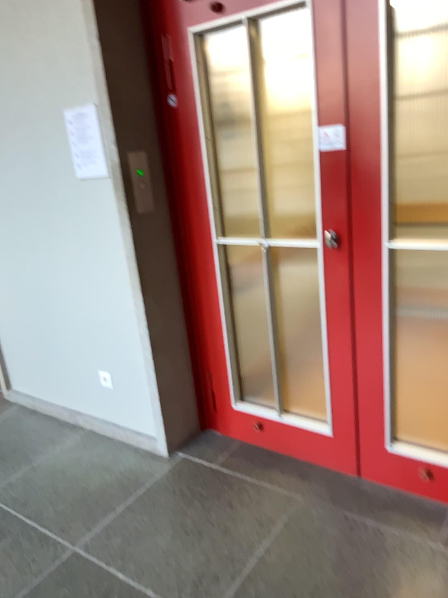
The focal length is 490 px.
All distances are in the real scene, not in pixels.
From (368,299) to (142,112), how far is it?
4.09ft

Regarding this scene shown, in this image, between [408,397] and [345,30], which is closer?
[345,30]

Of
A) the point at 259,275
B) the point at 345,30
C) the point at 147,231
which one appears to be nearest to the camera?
the point at 345,30

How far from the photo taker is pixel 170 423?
250 cm

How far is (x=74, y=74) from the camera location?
215 centimetres

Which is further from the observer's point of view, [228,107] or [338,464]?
[228,107]

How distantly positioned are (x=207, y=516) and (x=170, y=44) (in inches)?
78.8

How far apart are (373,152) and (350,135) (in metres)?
0.11

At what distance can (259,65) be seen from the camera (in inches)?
76.0

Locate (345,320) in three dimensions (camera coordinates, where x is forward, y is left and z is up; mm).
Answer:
(2002, -489, -92)

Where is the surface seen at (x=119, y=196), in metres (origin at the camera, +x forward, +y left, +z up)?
(2.19, 0.47, 0.45)

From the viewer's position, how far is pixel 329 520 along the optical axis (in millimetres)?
2006

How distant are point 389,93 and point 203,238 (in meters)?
1.00

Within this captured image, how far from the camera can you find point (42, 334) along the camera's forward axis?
9.66 feet

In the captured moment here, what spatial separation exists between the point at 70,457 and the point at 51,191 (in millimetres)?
1396

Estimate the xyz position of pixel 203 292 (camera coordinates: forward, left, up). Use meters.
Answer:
(2.40, 0.11, 0.03)

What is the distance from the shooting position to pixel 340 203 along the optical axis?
188 centimetres

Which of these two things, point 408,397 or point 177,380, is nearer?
point 177,380

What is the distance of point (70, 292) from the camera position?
2.65 meters

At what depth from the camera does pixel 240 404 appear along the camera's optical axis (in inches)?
100.0

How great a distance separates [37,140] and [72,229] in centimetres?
46

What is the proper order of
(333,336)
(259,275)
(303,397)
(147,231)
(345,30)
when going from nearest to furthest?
1. (345,30)
2. (333,336)
3. (147,231)
4. (259,275)
5. (303,397)

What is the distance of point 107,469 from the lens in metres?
2.49
